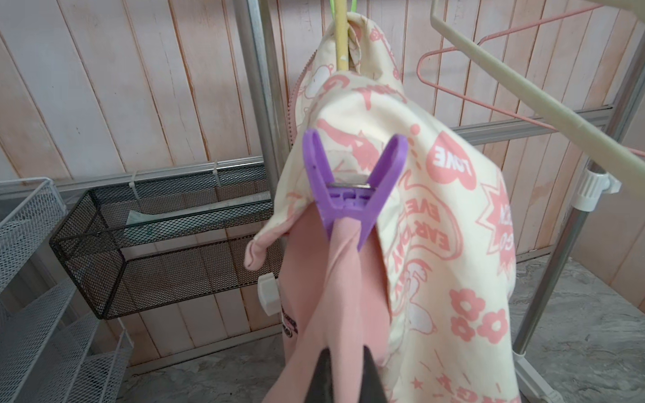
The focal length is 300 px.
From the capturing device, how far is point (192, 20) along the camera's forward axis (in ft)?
1.373

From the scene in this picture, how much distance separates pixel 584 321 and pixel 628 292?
0.216 meters

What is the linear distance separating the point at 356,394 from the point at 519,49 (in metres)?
0.681

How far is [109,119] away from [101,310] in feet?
0.807

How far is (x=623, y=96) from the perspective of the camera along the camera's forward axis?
307 millimetres

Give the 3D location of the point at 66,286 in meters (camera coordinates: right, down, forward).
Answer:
(-0.327, 0.101, 0.425)

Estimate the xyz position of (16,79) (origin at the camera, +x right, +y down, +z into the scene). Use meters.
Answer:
(-0.380, -0.145, 0.409)

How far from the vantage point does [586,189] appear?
0.359 meters

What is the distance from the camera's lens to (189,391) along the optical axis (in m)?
0.599

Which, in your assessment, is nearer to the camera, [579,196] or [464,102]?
[579,196]

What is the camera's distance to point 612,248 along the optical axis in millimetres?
735

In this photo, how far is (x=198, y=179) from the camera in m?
0.493

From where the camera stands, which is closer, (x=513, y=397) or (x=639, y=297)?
(x=513, y=397)

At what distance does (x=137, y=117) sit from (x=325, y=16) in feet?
1.016

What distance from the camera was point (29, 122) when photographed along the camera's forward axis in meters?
0.435

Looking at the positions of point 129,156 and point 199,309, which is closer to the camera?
point 129,156

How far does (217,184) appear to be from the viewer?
50.1 cm
